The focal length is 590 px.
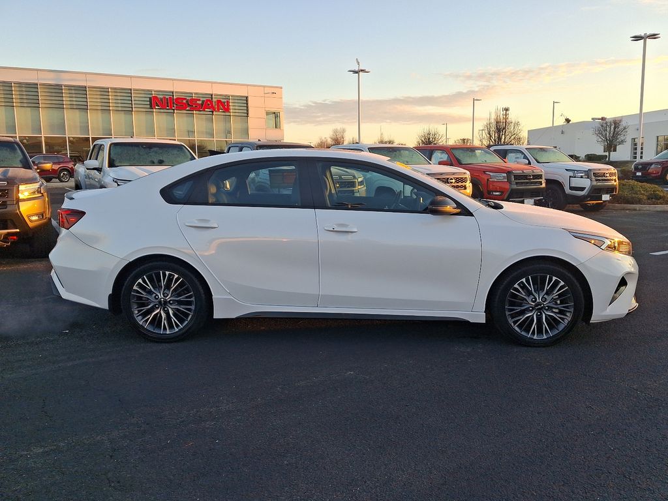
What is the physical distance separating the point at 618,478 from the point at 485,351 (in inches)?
76.7

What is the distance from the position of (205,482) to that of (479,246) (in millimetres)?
2920

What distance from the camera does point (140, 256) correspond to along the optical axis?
199 inches

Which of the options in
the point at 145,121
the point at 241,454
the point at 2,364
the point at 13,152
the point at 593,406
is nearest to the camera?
the point at 241,454

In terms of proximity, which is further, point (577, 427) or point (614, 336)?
point (614, 336)

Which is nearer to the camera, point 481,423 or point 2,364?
point 481,423

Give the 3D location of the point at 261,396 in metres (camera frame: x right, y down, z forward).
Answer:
(-0.50, 1.00, 4.06)

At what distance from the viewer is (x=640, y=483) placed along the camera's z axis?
2.97m

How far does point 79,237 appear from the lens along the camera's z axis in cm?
522

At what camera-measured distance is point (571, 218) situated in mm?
5410

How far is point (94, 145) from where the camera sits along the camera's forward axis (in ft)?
45.1

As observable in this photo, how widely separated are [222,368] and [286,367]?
0.49 meters

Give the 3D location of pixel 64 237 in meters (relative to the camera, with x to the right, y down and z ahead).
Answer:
(-2.40, -0.12, 5.30)

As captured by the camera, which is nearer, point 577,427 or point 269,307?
point 577,427

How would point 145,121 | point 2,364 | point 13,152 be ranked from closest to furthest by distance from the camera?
point 2,364, point 13,152, point 145,121

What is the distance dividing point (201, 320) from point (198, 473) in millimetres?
2190

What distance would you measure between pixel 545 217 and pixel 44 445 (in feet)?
13.8

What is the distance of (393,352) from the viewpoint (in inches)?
194

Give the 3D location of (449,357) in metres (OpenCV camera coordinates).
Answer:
(0.93, 0.87, 4.79)

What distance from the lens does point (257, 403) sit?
394 cm

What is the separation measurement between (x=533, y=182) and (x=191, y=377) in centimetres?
1241

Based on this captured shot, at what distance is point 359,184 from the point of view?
5.14 meters

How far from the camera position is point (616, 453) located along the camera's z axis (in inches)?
129
